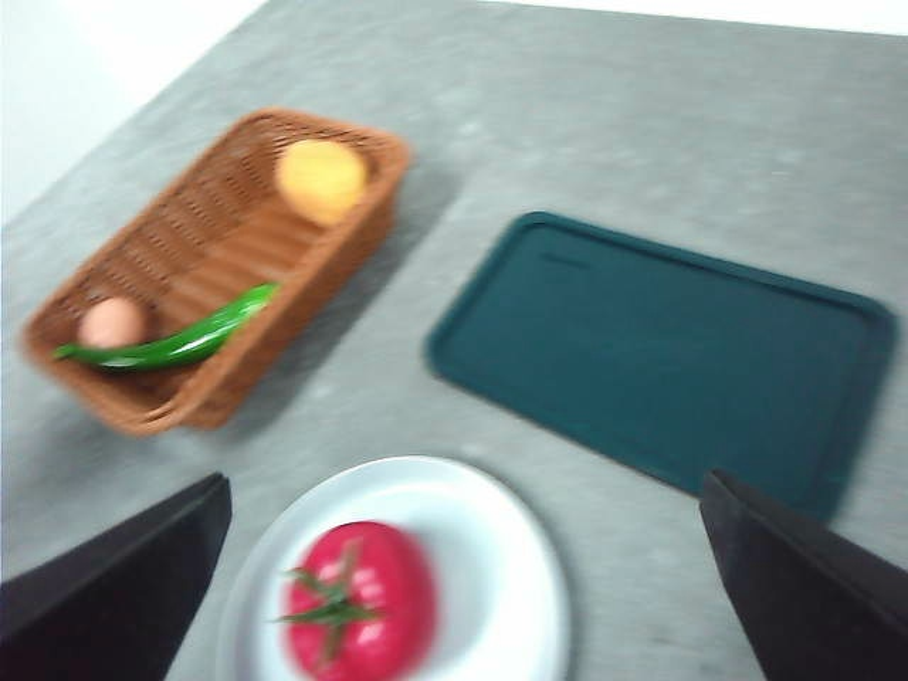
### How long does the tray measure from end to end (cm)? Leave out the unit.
26.4

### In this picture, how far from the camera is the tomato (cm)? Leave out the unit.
30.2

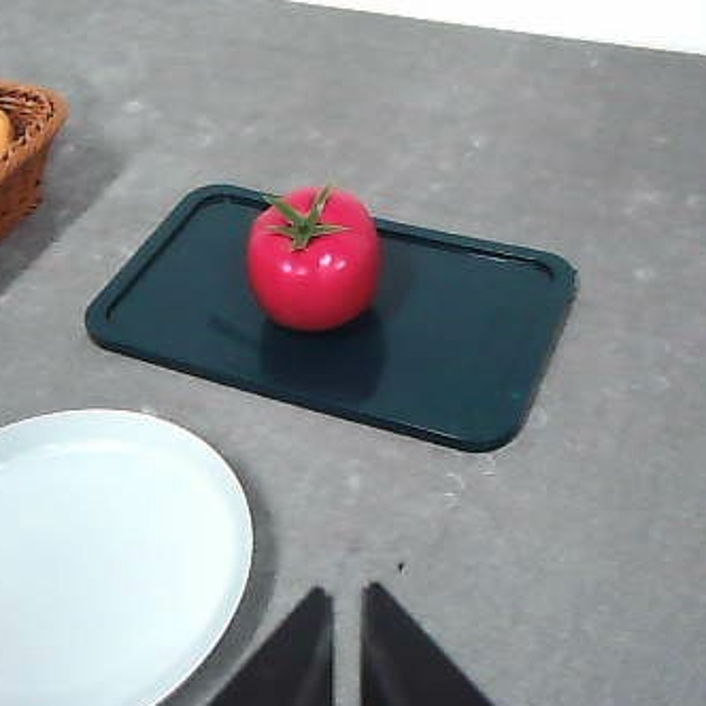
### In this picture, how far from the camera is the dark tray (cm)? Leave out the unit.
53.3

